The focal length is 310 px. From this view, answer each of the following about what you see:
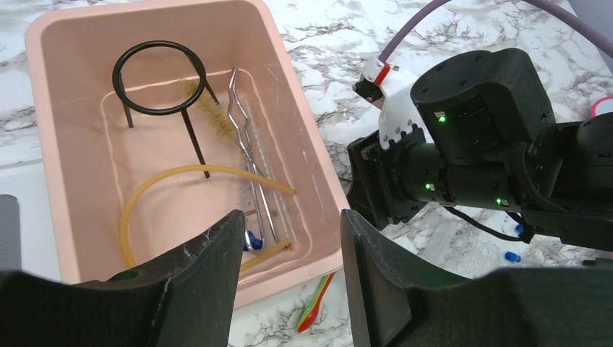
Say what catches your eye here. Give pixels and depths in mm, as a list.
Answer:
- stem (160, 76): 371 mm
- long tan rubber tube (160, 176): 336 mm
- pink tub (296, 137): 314 mm
- small brush (209, 112): 382 mm

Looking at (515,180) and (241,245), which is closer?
(241,245)

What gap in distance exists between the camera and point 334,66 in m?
0.49

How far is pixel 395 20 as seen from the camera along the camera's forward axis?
55.4 cm

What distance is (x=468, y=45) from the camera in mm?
569

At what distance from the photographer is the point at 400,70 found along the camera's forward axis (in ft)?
0.98

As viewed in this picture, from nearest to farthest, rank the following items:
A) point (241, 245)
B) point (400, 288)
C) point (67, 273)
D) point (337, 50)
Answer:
point (400, 288) < point (241, 245) < point (67, 273) < point (337, 50)

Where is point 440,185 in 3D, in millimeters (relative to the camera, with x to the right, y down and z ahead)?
(112, 7, 267)

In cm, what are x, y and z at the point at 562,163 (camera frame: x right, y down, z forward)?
(16.9, -0.9, 20.6)

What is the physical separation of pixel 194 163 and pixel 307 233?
170 millimetres

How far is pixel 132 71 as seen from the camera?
35.1 cm

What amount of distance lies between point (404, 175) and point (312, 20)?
349 mm

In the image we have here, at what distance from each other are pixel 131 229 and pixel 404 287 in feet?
1.12

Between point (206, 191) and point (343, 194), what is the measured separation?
0.641 feet

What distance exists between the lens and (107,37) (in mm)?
301

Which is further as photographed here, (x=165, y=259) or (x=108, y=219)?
(x=108, y=219)

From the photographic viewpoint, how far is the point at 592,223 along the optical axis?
0.18 metres

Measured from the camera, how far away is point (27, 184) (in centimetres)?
34.5
